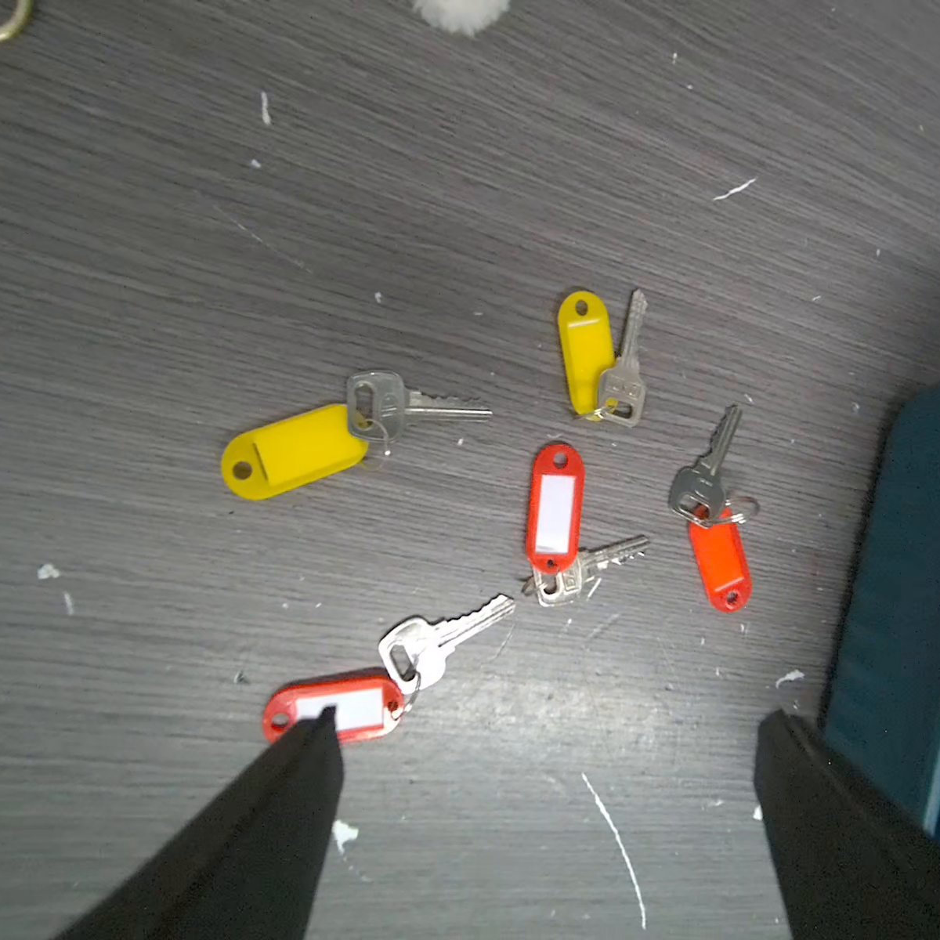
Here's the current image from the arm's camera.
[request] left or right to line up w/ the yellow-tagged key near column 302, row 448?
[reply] Left.
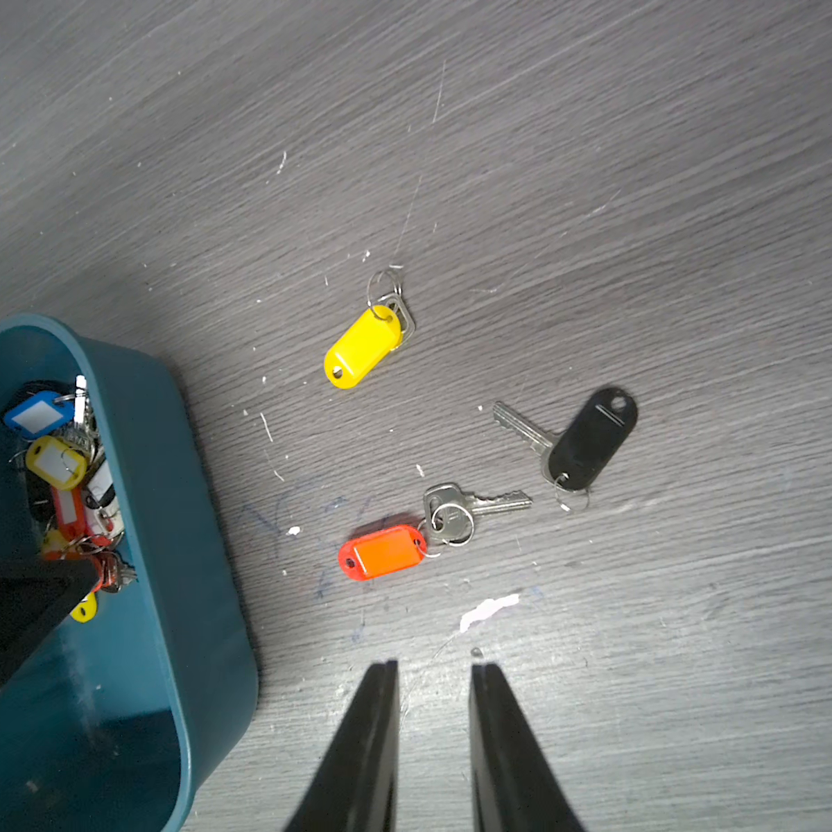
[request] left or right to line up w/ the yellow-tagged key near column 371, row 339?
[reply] Left.
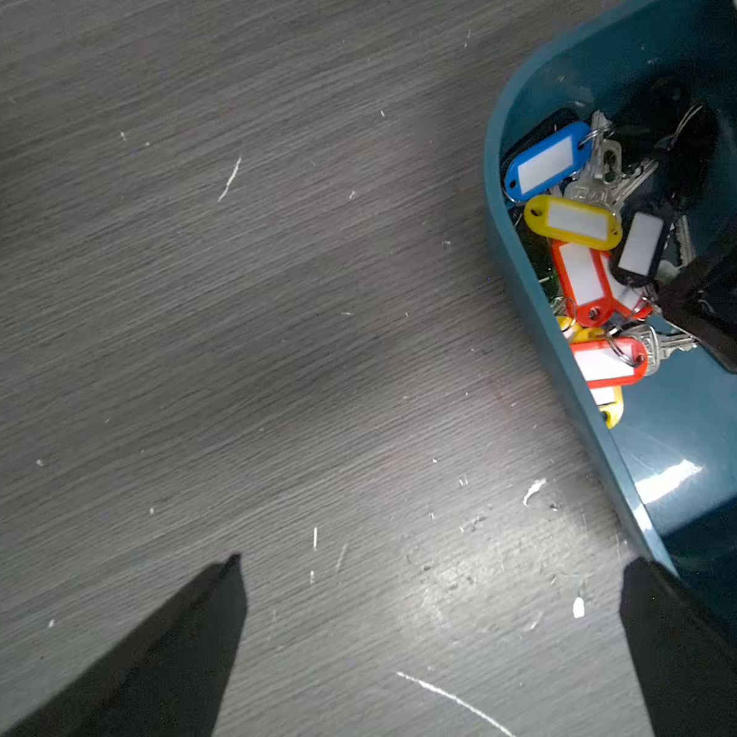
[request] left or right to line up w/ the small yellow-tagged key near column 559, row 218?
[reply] Right.
